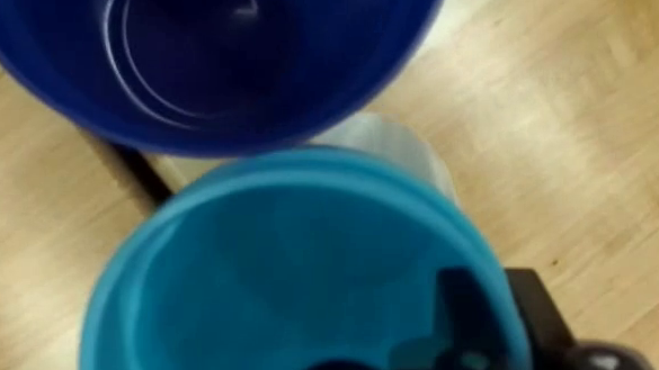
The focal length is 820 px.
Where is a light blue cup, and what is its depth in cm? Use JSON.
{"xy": [228, 316], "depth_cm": 19.4}
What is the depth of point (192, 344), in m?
0.185
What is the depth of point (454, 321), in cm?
14.6
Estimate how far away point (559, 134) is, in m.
0.306
